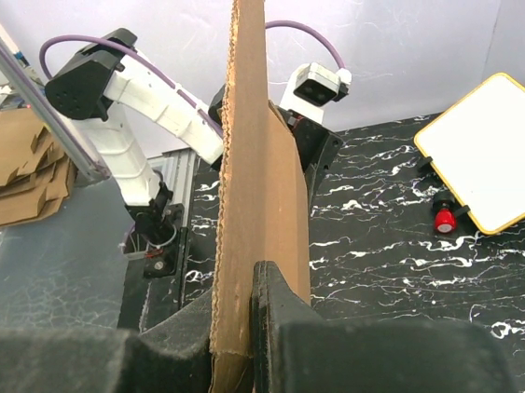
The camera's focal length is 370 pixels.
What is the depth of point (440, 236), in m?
0.684
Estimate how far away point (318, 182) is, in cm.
44.7
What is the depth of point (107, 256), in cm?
81.5
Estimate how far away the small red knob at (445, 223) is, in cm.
69.4
